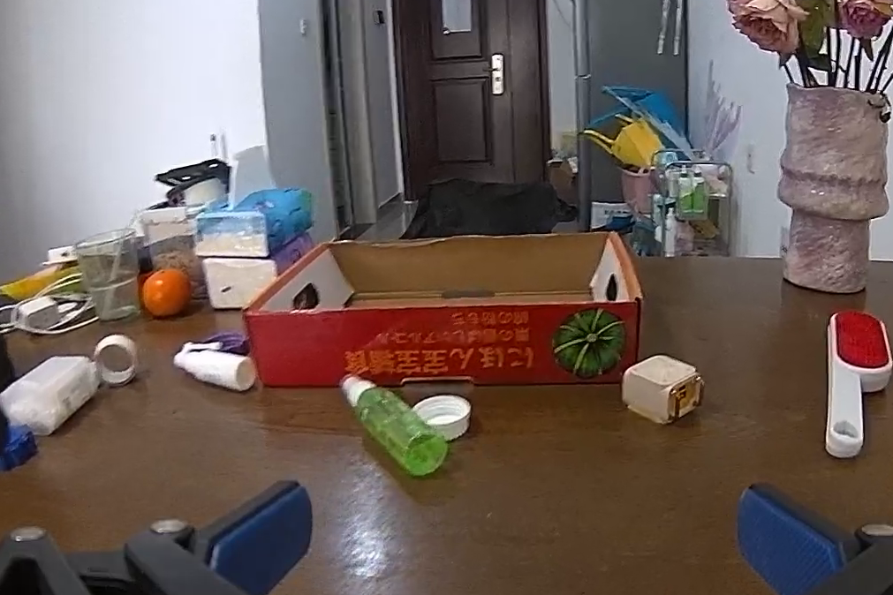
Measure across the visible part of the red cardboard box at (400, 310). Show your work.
True size ≈ 32.6 cm
Opposite edges: (244, 312), (640, 307)
Size in pixels = √((640 - 244)² + (312 - 307)²) = 396 px
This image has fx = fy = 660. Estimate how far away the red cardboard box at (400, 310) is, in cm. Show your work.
Distance = focal length · true size / size in pixels = 660 · 32.6 / 396 = 54.3 cm
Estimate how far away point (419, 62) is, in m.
4.762
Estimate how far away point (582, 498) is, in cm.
39.5
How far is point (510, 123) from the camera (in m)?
4.911
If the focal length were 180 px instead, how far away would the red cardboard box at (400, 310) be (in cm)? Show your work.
Distance = focal length · true size / size in pixels = 180 · 32.6 / 396 = 14.8 cm
